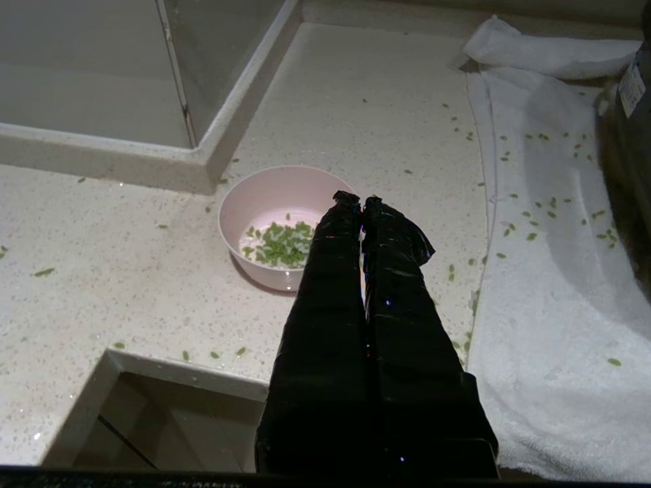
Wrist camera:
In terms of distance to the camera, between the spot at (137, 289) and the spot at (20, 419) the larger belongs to the spot at (137, 289).
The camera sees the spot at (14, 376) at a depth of 12.3 inches.
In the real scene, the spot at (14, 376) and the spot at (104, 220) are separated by 6.1 inches, point to point.
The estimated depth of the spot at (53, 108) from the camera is 16.0 inches.
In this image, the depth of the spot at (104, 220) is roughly 16.2 inches.
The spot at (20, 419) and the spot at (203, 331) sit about 5.2 inches from each other.
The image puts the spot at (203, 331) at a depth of 13.4 inches.
